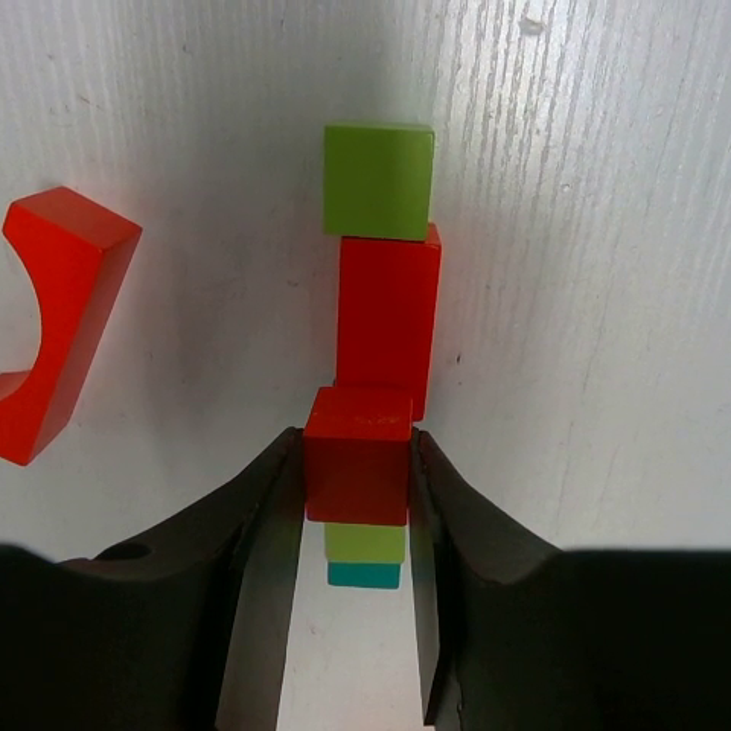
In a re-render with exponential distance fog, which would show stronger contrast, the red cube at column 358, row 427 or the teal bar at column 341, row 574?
the red cube
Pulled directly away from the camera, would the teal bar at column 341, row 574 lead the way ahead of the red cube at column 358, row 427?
yes
